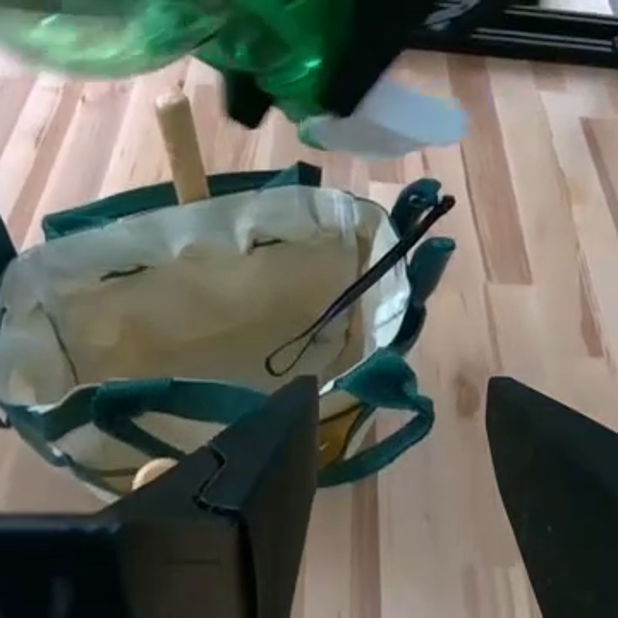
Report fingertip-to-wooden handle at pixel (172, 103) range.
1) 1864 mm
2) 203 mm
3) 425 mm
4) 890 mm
2
